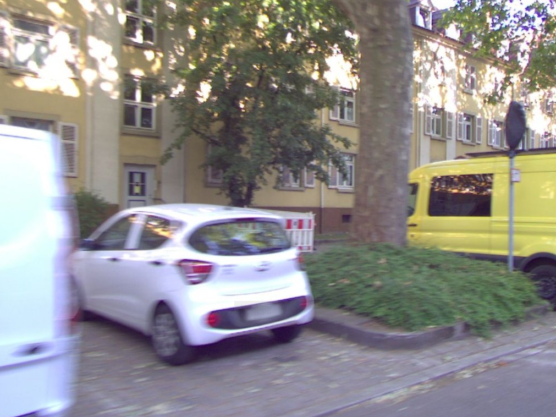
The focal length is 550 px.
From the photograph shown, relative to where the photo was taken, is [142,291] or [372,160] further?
[372,160]

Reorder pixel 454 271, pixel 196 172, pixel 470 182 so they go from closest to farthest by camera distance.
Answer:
pixel 454 271, pixel 470 182, pixel 196 172

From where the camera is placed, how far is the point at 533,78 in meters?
24.3

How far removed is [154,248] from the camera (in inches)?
222

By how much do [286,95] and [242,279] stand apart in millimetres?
12248

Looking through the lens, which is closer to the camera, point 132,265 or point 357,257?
point 132,265

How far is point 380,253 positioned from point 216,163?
1016 cm

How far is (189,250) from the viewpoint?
5.26 metres

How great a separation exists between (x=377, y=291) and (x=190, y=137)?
13973mm

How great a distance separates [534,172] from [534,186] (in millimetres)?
233

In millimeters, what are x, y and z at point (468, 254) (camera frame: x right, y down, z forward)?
(2830, 663, 8101)

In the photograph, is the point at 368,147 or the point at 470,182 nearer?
the point at 368,147

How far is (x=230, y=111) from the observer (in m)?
17.6

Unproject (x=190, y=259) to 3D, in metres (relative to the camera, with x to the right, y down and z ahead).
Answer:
(-0.84, 0.47, 5.23)

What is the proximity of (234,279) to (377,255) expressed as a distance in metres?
3.10

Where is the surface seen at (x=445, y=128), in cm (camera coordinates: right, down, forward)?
(912, -420, 2968)

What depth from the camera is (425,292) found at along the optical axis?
21.3 ft

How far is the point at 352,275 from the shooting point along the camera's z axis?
7299 millimetres

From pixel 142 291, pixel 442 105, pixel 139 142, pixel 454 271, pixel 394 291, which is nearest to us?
pixel 142 291

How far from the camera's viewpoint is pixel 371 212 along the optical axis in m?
8.27

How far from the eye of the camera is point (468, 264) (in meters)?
8.00

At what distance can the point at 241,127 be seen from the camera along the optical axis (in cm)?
1899

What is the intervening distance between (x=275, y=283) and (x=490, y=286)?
10.8ft
